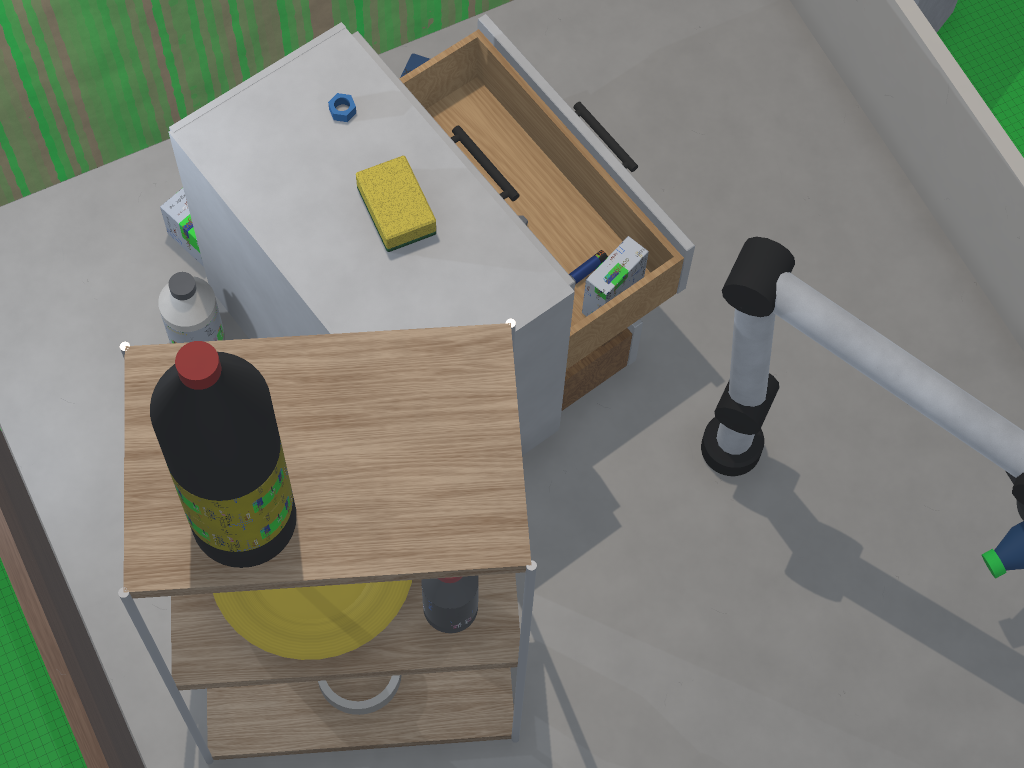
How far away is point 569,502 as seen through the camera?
2262 millimetres

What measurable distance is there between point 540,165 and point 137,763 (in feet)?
3.205

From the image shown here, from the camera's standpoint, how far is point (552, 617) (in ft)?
7.232

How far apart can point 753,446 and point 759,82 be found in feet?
1.722

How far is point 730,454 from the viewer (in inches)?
88.72

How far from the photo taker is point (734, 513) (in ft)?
7.418

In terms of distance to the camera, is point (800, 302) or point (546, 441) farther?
point (546, 441)

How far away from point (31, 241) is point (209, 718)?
2.143 ft

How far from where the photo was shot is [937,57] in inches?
88.82

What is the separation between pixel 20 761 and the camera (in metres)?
2.942

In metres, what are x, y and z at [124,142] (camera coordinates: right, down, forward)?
(-0.579, -0.361, 2.904)

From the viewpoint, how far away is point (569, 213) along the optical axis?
7.460ft

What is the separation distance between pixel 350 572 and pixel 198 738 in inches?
19.98

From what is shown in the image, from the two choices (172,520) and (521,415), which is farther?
(521,415)

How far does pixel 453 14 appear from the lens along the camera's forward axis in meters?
3.023

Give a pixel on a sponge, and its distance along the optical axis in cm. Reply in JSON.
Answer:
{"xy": [396, 203], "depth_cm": 197.6}

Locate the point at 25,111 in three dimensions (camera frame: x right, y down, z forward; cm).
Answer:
(-68.2, -38.2, 272.7)

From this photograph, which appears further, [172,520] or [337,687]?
[337,687]
